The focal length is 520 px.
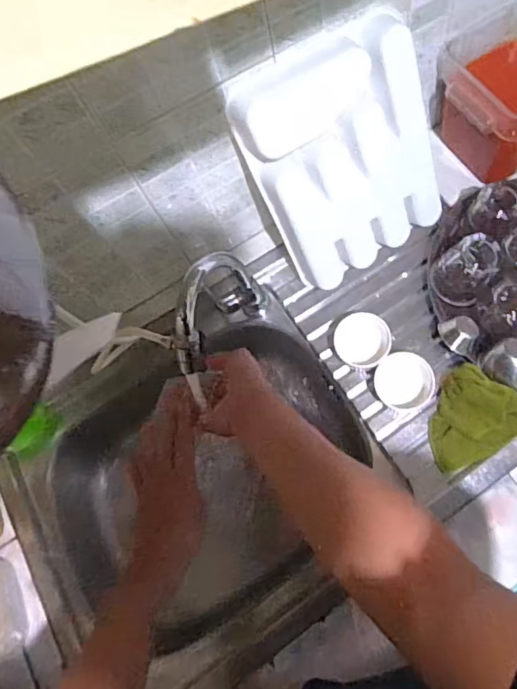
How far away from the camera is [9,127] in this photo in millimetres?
491

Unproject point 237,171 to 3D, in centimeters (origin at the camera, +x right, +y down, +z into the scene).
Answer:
(-2.7, -22.9, 67.1)

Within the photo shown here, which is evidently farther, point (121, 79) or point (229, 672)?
point (229, 672)

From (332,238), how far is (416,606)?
459 mm

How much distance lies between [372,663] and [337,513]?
0.884ft

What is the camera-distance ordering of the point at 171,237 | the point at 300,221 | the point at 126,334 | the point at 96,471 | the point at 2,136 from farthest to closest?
the point at 96,471 > the point at 171,237 > the point at 300,221 > the point at 126,334 > the point at 2,136

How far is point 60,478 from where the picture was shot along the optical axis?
0.809 metres

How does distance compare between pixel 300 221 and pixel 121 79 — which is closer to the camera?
pixel 121 79

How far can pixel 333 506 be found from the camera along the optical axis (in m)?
0.487

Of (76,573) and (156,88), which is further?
(76,573)

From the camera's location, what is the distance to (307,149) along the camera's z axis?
61.6 cm

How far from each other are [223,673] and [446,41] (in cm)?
85.5

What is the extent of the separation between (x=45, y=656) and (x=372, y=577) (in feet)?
1.536

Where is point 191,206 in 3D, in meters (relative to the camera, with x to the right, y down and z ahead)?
(-0.086, -0.185, 0.695)

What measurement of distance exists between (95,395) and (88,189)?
0.360 metres

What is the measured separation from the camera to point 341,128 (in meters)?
0.610

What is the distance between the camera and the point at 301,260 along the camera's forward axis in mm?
718

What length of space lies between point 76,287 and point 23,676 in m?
0.451

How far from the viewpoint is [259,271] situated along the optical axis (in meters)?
0.813

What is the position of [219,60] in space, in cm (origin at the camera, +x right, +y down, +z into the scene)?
(-4.0, -29.6, 52.2)

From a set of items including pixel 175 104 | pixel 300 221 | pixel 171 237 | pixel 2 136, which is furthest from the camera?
pixel 171 237

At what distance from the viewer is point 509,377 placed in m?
0.636

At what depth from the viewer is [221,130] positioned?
597 mm
